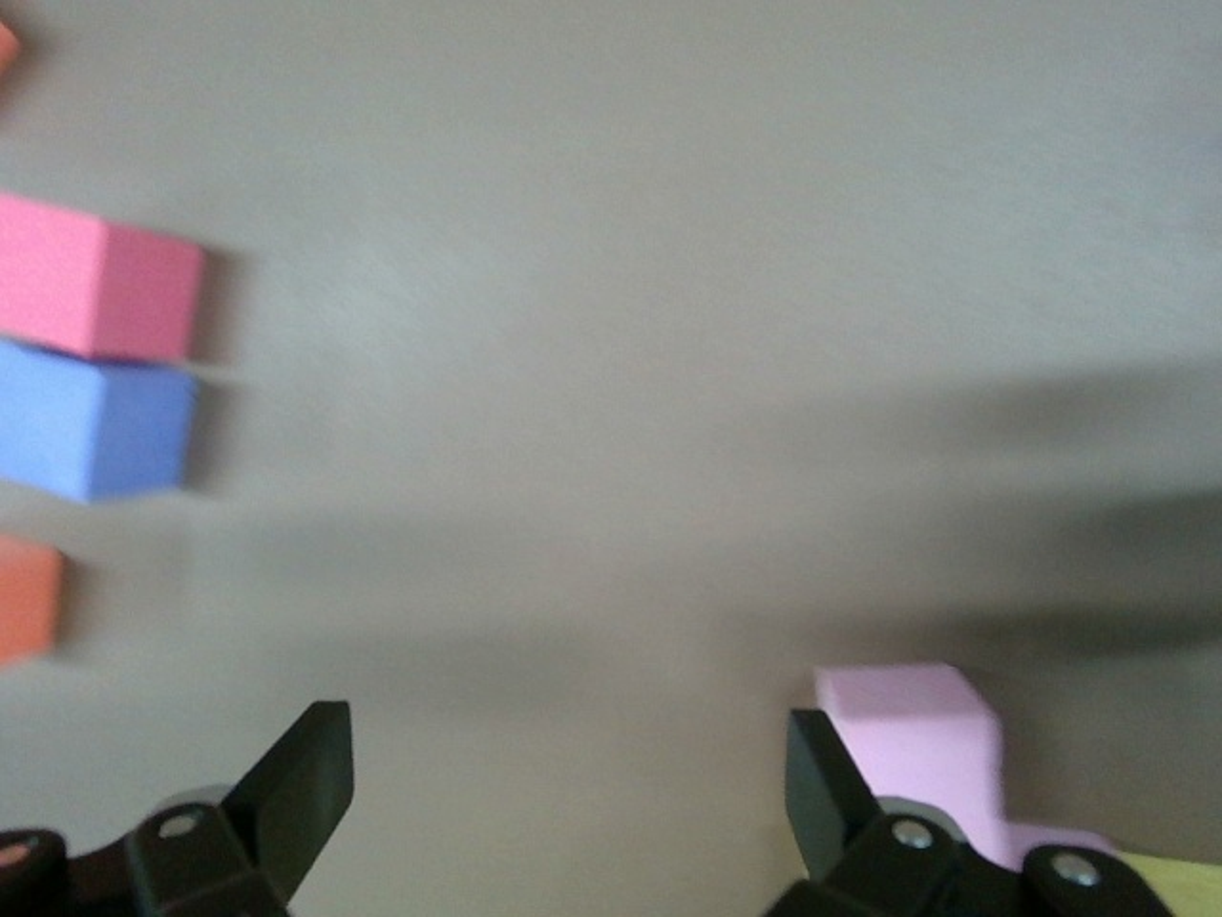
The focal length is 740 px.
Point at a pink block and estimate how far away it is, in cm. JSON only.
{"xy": [96, 287], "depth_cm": 32.8}
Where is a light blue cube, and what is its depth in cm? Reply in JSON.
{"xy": [90, 430], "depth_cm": 33.5}
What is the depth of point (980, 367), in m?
0.326
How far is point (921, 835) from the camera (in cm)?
10.4
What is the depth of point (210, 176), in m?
0.372
